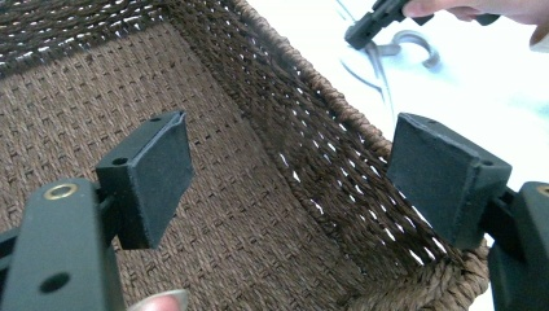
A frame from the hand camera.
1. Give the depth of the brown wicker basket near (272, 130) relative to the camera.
~24 centimetres
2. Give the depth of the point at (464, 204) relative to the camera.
~8 centimetres
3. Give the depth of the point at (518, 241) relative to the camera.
~7 centimetres
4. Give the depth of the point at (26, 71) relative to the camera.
~28 centimetres
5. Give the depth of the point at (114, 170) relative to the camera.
~7 centimetres
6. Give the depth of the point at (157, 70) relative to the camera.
~30 centimetres
